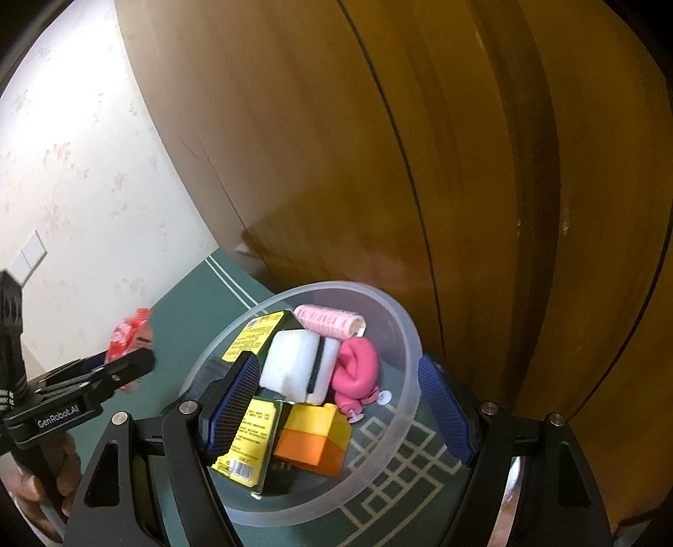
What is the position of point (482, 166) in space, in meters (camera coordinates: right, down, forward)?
(0.057, -0.046, 0.082)

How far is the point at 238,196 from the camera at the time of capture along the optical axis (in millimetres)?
297

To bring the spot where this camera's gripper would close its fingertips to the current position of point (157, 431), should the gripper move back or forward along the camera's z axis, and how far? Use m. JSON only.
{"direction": "back", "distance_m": 0.069}

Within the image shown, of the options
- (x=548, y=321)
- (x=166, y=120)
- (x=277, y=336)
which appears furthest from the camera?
(x=166, y=120)

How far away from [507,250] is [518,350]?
2.77 inches

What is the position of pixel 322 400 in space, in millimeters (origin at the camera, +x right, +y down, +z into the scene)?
(-8, 65, 138)

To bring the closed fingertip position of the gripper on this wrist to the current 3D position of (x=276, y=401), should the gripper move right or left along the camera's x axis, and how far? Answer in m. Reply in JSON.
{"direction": "left", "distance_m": 0.036}

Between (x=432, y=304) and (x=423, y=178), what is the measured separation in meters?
0.086

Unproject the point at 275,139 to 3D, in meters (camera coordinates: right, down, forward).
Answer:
(-0.044, -0.106, 0.166)

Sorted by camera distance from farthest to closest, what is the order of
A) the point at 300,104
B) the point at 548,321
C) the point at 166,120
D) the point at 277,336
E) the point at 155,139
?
the point at 155,139, the point at 166,120, the point at 277,336, the point at 300,104, the point at 548,321

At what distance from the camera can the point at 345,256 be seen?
20.6cm

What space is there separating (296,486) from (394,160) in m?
0.189

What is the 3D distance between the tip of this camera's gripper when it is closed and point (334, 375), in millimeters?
27

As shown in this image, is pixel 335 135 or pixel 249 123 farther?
pixel 249 123

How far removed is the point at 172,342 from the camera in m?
0.363

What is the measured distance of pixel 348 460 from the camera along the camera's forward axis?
130mm

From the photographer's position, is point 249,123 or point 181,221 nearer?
point 249,123

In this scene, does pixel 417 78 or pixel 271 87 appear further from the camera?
pixel 271 87

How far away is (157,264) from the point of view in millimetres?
630

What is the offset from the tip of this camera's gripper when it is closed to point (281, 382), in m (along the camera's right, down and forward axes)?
(-0.032, 0.018, 0.009)

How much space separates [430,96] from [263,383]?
0.171 metres

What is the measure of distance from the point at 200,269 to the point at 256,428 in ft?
1.405

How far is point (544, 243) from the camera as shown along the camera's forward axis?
0.272ft

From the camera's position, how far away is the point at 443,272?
0.138 m

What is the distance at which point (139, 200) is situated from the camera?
21.55 inches

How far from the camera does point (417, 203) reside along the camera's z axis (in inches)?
4.74

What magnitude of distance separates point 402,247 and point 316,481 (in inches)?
5.94
